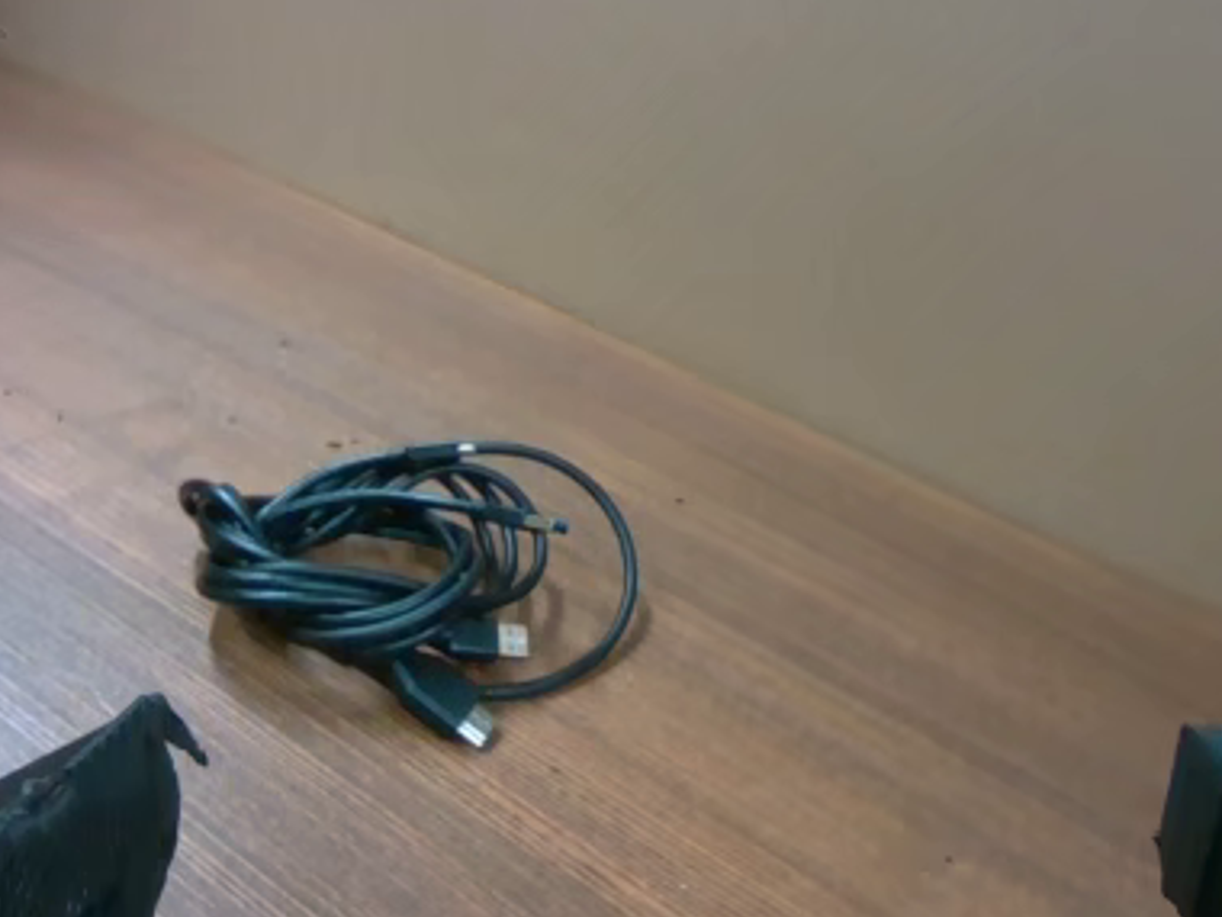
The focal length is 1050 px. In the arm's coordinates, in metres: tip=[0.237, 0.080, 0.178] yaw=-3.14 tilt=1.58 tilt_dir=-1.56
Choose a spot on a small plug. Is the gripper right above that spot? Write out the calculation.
Small plug: pixel (435, 696)
Going straight down, the gripper lands: below the picture
Offset right in the picture ≈ -0.037 m
Offset up in the picture ≈ 0.202 m
Picture right, in the arm's axes = (cos(yaw), sin(yaw)) = (cos(-3.14), sin(-3.14)) = (-1.000, -0.002)
Picture up, in the arm's axes = (-sin(yaw), cos(yaw)) = (0.002, -1.000)
Move = offset right × picture right + offset up × picture up = -0.037 × (-1.000, -0.002) + 0.202 × (0.002, -1.000) = (0.037, -0.202) m
Target = tip + move = (0.237, 0.080) + (0.037, -0.202) = (0.274, -0.122) m
Distance to move = √(0.037² + (-0.202)²) = 0.205 m
Lined up (within 0.02 m)? 0.205 ≥ 0.02, so no
